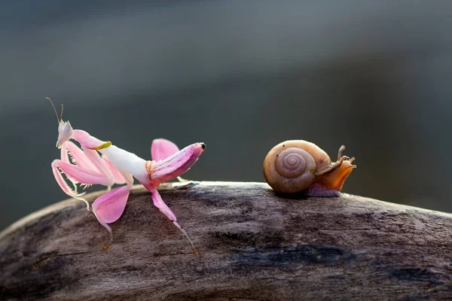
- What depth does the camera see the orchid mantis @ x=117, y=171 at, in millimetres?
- Looks like 161 mm.
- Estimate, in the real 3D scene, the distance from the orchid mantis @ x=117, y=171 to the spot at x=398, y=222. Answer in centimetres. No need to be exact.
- About 7 cm apart.
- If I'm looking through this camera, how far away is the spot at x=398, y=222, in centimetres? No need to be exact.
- About 15 cm from the camera.
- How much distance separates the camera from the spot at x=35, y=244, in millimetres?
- About 159 mm from the camera.
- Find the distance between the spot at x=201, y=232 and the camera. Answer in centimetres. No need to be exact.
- It's roughly 15 cm from the lens.
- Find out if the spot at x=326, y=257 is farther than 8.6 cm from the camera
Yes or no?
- yes
